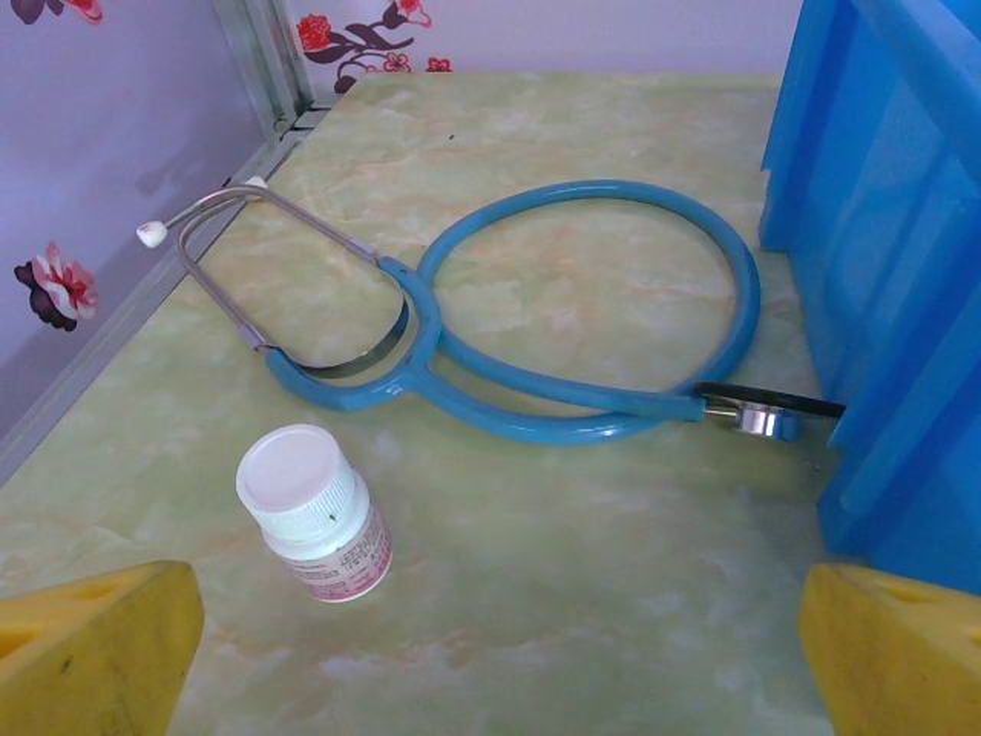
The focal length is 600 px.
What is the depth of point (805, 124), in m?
0.211
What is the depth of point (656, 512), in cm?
18.1
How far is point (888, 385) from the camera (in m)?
0.133
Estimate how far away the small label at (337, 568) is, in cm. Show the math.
Actual size ≈ 2.5 cm
Opposite edges: (308, 586), (390, 537)
Apparent size = √((390 - 308)² + (586 - 537)²) = 96 px
Depth = focal length · actual size / apparent size = 600 · 2.5 / 96 = 15.6 cm
